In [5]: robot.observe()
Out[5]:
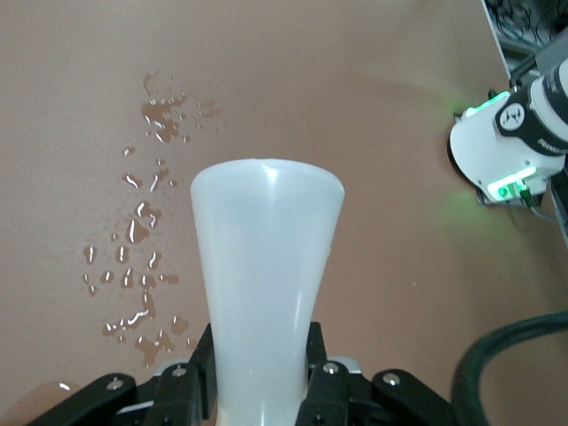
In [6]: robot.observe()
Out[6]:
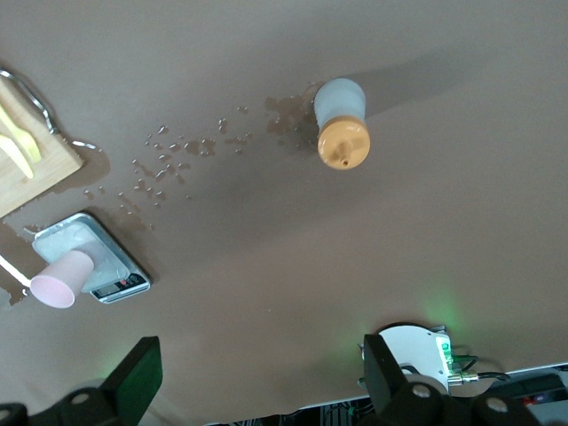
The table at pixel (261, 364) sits 85 cm from the camera.
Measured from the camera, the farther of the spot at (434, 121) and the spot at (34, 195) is the spot at (34, 195).
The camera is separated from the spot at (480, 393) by 82 cm.
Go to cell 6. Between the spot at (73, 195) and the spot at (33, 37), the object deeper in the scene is the spot at (73, 195).
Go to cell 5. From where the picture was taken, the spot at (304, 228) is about 12 cm away.
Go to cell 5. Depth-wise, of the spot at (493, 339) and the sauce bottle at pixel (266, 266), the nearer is the sauce bottle at pixel (266, 266).
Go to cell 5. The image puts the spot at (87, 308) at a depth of 35 cm.
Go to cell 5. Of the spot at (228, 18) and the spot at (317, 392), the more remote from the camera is the spot at (228, 18).
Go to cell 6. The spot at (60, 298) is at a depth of 59 cm.
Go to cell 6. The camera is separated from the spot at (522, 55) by 43 cm.
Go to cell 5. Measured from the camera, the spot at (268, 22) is 57 cm away.
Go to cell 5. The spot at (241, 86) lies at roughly 51 cm from the camera.
